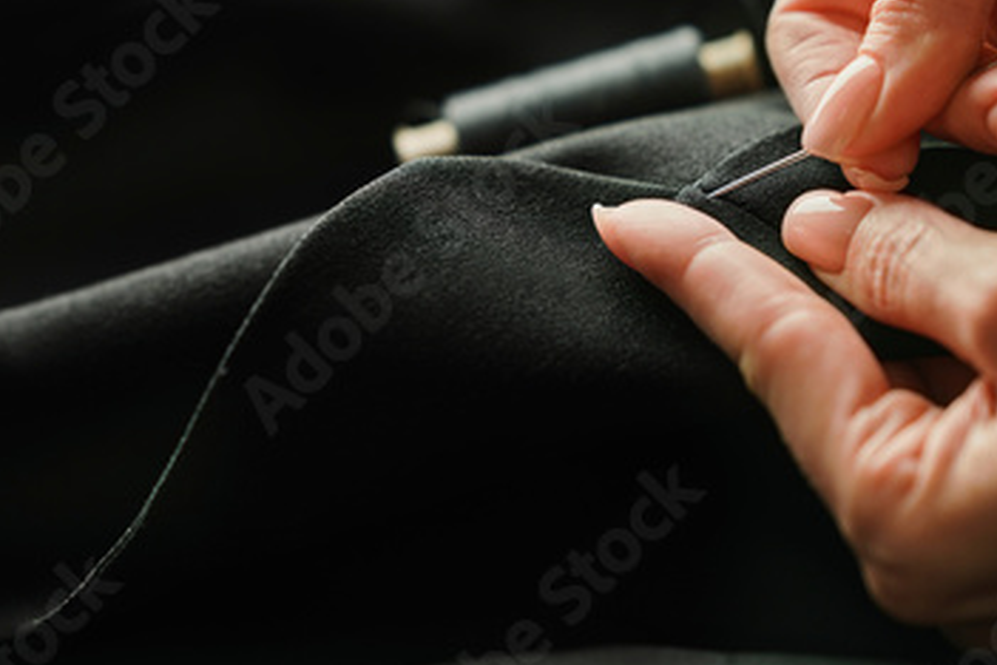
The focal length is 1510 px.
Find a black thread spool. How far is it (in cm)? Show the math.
Position in the image: (589, 95)
Opposite edges: (396, 143), (754, 52)
Size in the image = √((754 - 396)² + (143 - 52)²) = 369 px
Real size ≈ 5.9 cm
Depth = focal length × real size / size in the image = 1510 × 5.9 / 369 = 24.1 cm
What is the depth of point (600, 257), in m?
0.194
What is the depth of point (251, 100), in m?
0.247
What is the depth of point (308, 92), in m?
0.249
